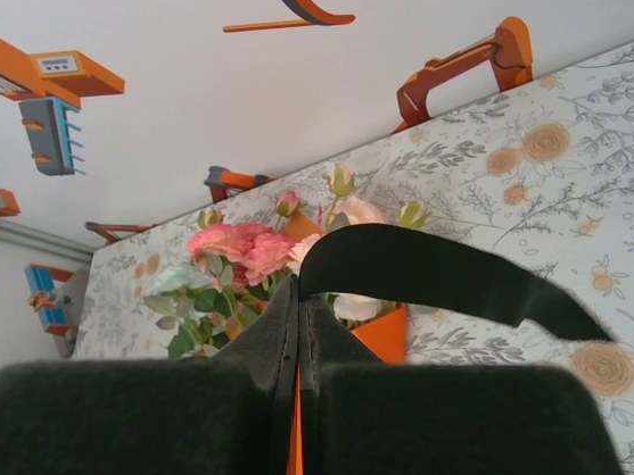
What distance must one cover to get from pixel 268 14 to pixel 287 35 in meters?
0.03

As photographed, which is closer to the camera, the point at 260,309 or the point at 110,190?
the point at 260,309

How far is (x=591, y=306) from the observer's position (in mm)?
355

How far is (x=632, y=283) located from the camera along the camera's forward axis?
1.130 ft

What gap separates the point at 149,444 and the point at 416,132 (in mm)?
512

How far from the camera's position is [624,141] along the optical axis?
37.7 centimetres

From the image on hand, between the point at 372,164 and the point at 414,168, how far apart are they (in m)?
0.06

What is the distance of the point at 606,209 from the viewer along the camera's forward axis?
0.37 metres

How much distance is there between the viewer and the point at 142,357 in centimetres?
69.6

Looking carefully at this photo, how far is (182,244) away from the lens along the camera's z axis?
723 millimetres

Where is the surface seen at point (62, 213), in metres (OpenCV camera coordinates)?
(-0.460, -0.044, 0.791)

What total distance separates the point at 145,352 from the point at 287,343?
68.0 cm

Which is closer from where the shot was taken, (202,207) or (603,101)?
(603,101)

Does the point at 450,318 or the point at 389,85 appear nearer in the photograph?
the point at 450,318

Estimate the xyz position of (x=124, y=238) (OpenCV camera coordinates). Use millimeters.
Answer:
(-386, 1, 887)

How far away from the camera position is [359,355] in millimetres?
84

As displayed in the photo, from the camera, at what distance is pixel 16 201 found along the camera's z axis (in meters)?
0.75

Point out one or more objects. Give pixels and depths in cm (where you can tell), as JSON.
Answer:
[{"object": "ribbon", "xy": [441, 274]}, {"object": "flowers", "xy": [241, 251], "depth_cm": 50.4}]
